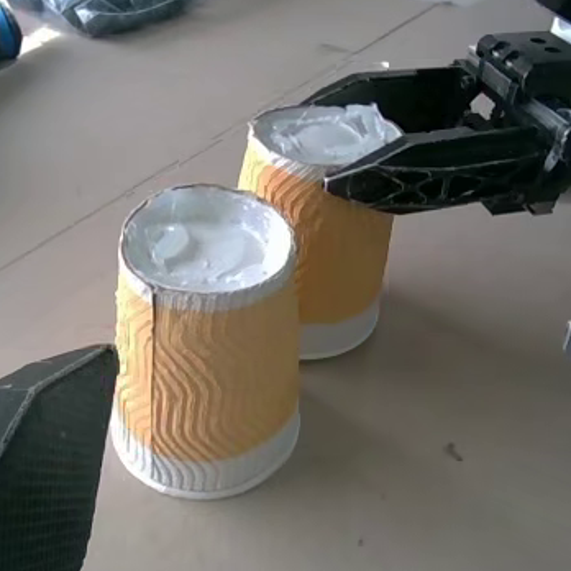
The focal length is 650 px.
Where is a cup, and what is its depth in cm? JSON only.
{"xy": [205, 406], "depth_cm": 20.0}
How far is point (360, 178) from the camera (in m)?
0.214
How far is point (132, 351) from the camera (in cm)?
19.4
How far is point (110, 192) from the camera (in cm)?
34.6
